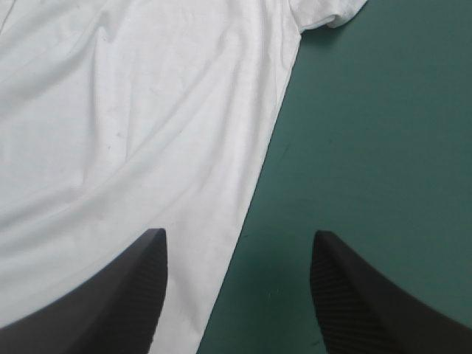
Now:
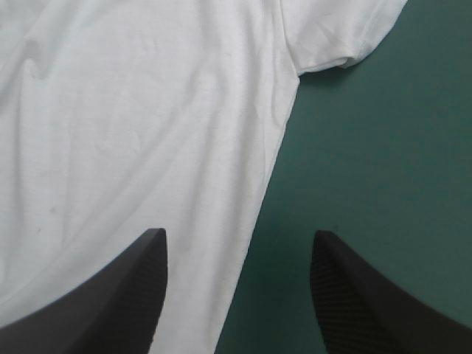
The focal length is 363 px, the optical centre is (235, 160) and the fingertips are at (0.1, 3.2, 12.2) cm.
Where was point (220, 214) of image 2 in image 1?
[243, 133]
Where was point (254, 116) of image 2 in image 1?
[268, 61]
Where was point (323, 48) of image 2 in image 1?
[317, 10]
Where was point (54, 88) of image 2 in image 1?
[120, 48]
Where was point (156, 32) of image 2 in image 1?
[194, 7]
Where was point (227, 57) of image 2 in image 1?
[247, 23]
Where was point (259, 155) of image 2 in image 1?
[272, 89]
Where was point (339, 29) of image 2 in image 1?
out of view
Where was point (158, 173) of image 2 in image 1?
[197, 105]
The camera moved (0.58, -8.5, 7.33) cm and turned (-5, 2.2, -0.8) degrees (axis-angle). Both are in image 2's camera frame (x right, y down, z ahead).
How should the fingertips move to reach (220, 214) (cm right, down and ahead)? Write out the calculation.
Match in image 1: (243, 133)
Lens distortion: small
Corrected for the turn = (243, 133) rotated by (5, -2.2, 0.8) degrees = (230, 101)
Disparity in y = 101 − 214 = -113 px
Pixels from centre = 101 − 160 = -59 px
Depth = (focal length × move down − pixels from centre × move ahead) / disparity = (363 × (-8.5) − (-59) × 7.33) / (-113) = (-3085.5 − (-432.47)) / (-113) = -2653.03 / (-113) = 23.5 cm
Right of the camera = (x − centre x) × depth / focal length = (220 − 235) × 23.5 / 363 = -1.0 cm
Down from the camera = (y − centre y) × depth / focal length = (214 − 160) × 23.5 / 363 = 3.5 cm
Offset = (right, down, depth) − fingertips = (-1.0, 3.5, 23.5) − (0.1, 3.2, 12.2) = (-1.1, 0.3, 11.3) cm
Between the fingers? no
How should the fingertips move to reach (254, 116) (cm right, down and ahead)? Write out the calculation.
Match in image 1: (268, 61)
Lens distortion: small
Corrected for the turn = (268, 61) rotated by (5, -2.2, 0.8) degrees = (256, 27)
Disparity in y = 27 − 116 = -89 px
Pixels from centre = 27 − 160 = -133 px
Depth = (focal length × move down − pixels from centre × move ahead) / disparity = (363 × (-8.5) − (-133) × 7.33) / (-89) = (-3085.5 − (-974.89)) / (-89) = -2110.61 / (-89) = 23.7 cm
Right of the camera = (x − centre x) × depth / focal length = (254 − 235) × 23.7 / 363 = 1.2 cm
Down from the camera = (y − centre y) × depth / focal length = (116 − 160) × 23.7 / 363 = -2.9 cm
Offset = (right, down, depth) − fingertips = (1.2, -2.9, 23.7) − (0.1, 3.2, 12.2) = (1.1, -6.1, 11.5) cm
Between the fingers? no
